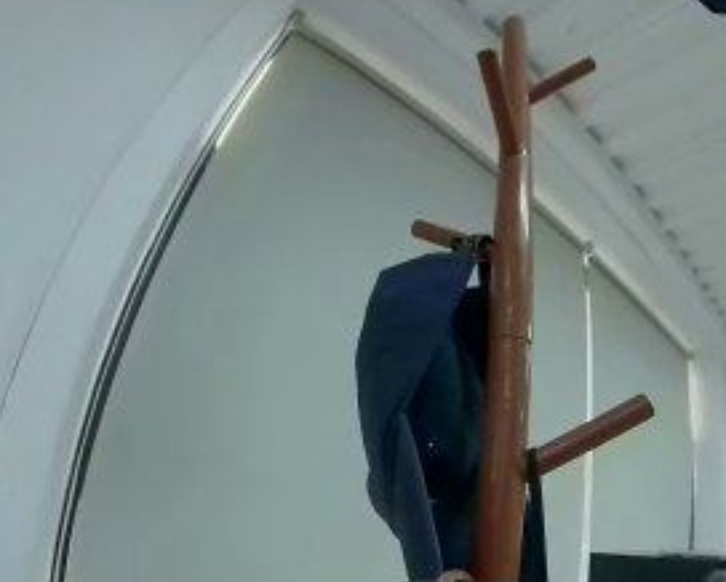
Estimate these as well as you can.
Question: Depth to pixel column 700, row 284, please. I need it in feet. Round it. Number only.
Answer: 9

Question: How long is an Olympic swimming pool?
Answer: An Olympic swimming pool is 50 metres long.

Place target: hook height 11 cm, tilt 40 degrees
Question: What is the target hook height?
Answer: The target hook height is 11 cm.

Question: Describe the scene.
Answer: A reddish-brown wooden stand with angled pegs rises in front of pale panels that look like blinds. A dark blue fabric item hangs from one of its pegs, and a dark strap hangs from another. The wall is pale and the ceiling is white and ridged.

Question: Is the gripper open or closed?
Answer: I can't tell, because the gripper's jaws aren't clearly visible in this photo.

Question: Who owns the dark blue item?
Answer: The photo doesn't show who owns it, so I can't tell.

